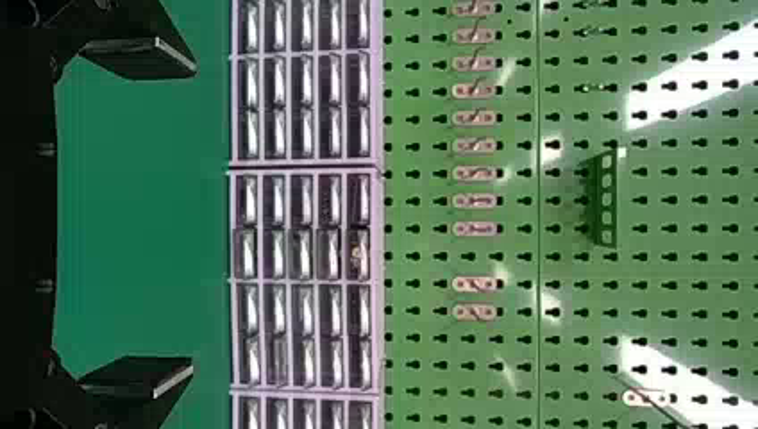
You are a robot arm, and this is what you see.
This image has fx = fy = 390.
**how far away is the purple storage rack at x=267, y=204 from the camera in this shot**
Around 57.0cm.

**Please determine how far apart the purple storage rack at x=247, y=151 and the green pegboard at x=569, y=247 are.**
roughly 56.6cm

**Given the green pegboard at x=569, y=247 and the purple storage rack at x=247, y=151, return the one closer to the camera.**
Closer: the purple storage rack

